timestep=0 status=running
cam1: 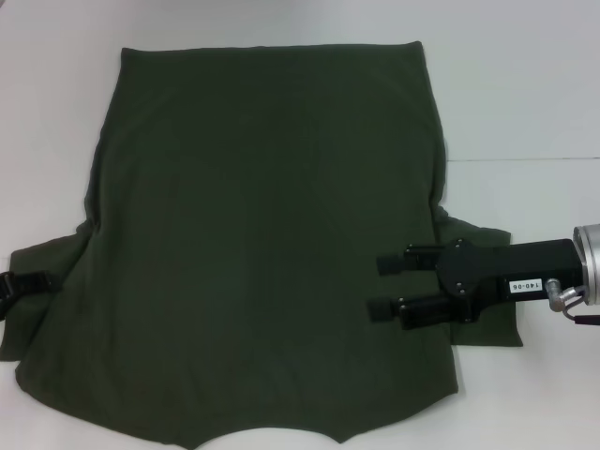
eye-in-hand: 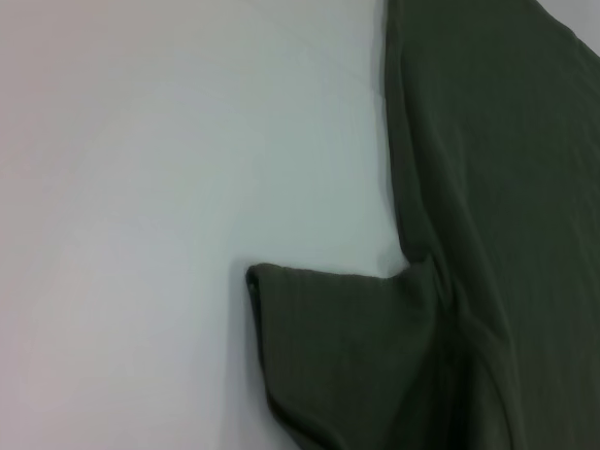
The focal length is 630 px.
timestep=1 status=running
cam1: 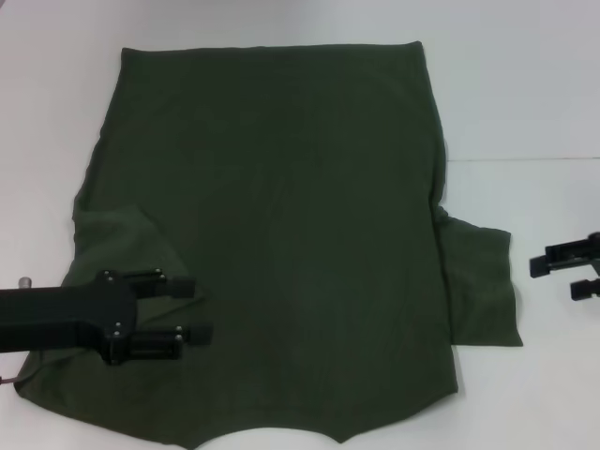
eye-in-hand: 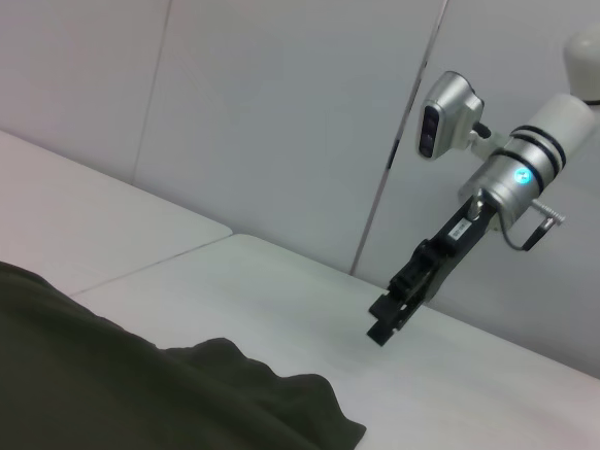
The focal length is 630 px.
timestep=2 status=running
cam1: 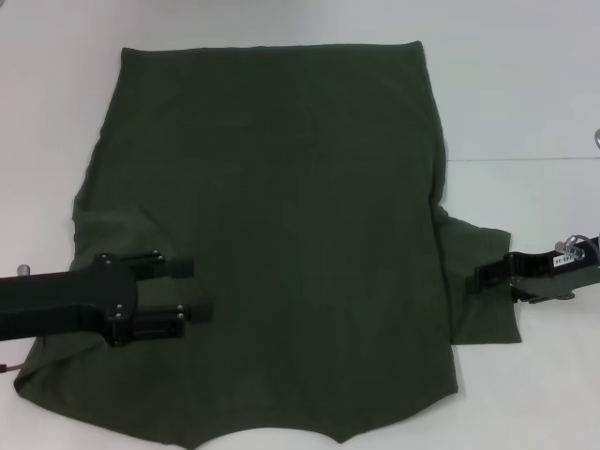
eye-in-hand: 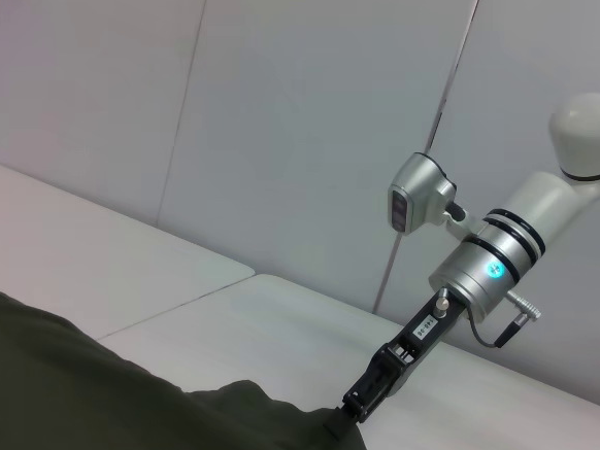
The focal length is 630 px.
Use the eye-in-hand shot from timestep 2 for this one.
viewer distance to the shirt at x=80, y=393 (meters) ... 0.483
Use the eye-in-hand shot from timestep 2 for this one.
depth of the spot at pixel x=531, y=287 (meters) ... 0.784
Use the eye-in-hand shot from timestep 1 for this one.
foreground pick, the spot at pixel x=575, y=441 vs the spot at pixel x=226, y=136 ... spot at pixel x=575, y=441
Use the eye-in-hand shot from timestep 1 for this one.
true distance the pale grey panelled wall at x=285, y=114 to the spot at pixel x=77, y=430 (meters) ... 0.544
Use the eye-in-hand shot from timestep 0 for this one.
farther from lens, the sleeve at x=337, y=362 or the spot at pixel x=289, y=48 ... spot at pixel x=289, y=48
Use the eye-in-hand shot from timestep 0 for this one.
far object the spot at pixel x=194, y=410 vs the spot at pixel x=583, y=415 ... spot at pixel x=583, y=415
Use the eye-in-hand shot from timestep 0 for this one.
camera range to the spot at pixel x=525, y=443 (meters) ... 0.261
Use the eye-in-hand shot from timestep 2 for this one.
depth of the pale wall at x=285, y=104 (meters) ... 0.868
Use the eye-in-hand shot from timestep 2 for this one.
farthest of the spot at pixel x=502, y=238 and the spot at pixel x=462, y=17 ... spot at pixel x=462, y=17
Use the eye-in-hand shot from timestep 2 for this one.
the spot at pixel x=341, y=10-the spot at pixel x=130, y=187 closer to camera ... spot at pixel x=341, y=10
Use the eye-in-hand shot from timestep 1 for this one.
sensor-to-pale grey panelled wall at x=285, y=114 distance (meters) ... 0.854
